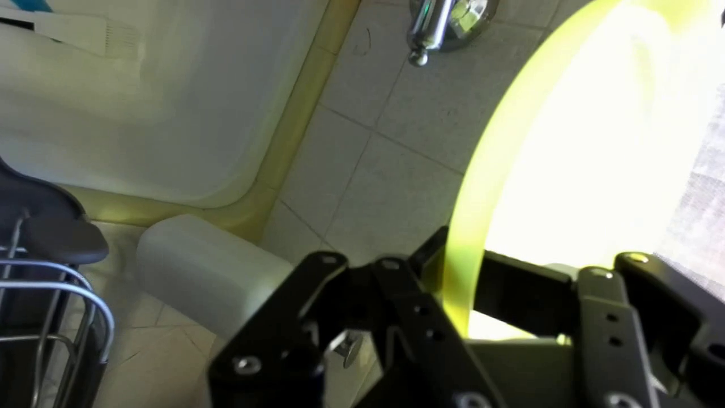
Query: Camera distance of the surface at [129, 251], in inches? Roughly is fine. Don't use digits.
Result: Fourteen inches
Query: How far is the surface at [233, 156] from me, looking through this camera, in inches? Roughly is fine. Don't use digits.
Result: Seventeen inches
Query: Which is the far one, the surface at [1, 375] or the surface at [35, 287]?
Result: The surface at [1, 375]
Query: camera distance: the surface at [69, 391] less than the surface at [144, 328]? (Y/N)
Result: Y
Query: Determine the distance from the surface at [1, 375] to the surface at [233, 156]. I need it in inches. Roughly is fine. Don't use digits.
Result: Ten inches
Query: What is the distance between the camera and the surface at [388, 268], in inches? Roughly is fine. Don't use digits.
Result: Five inches
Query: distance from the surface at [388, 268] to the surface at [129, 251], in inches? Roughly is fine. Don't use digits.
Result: Thirteen inches
